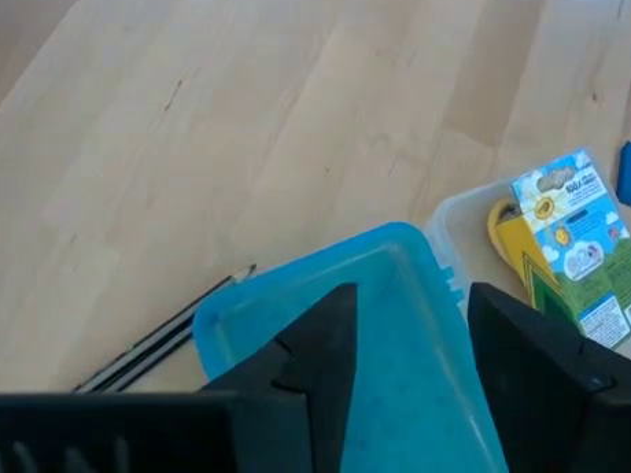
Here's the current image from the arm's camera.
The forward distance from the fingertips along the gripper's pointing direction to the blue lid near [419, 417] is 4.5 inches.
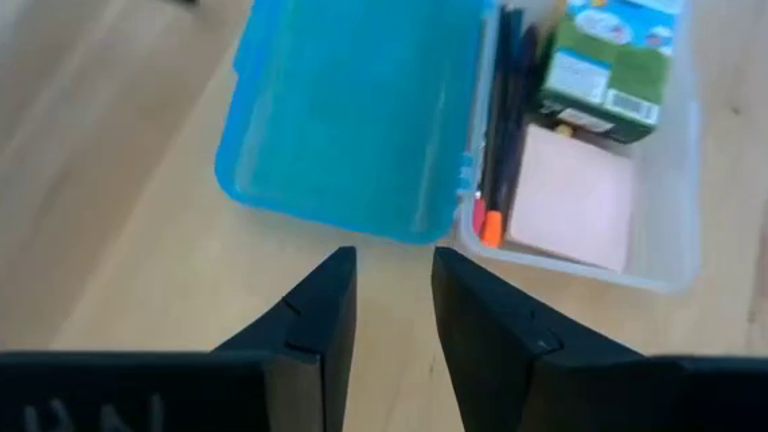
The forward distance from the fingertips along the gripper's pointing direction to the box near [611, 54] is 7.2 inches.
